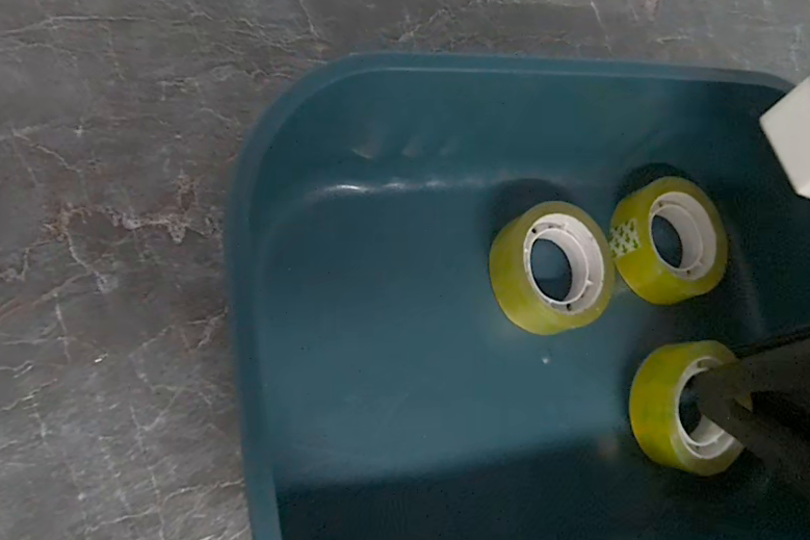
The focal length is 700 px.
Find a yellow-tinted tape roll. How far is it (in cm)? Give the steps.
Location: (667, 282)
Edges: (648, 183), (686, 297)
Apparent size = √((686 - 648)² + (297 - 183)²) = 120 px
Real size ≈ 4.7 cm
Depth = focal length · real size / apparent size = 700 · 4.7 / 120 = 27.4 cm
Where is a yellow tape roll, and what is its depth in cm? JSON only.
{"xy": [702, 452], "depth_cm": 26.9}
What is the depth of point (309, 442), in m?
0.22
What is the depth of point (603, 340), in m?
0.28
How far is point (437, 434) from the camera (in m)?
0.24
